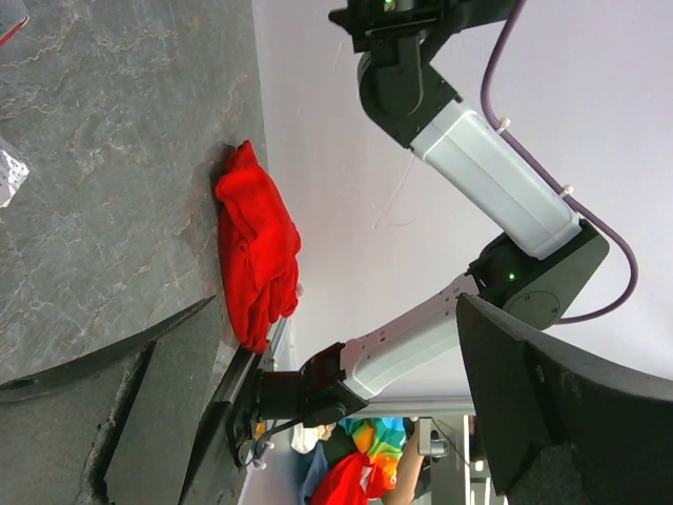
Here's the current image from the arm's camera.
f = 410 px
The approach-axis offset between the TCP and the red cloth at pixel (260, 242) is 230 mm.
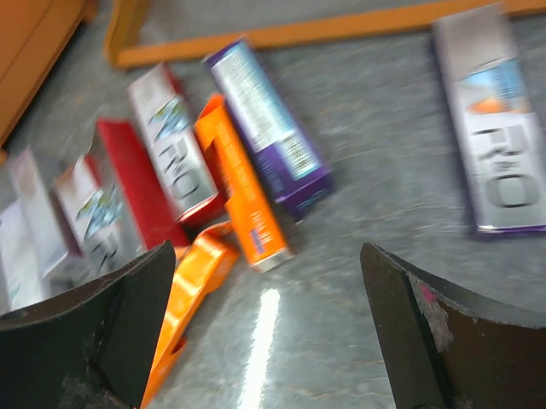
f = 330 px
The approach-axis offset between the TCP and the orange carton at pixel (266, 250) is 67 mm.
